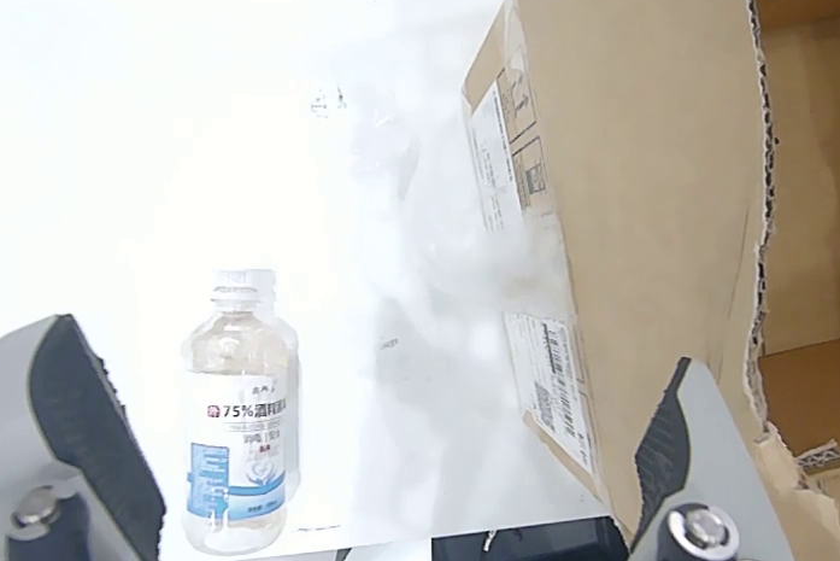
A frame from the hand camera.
**Question:** If the robot shifts sideways to the camera's right, does it go away from or toward the bottle at (236, 355)?
a. toward
b. away from
**Answer:** b

**Question:** Would cropping away the right half of this picture keep the bottle at (236, 355) in view?
a. no
b. yes
**Answer:** b

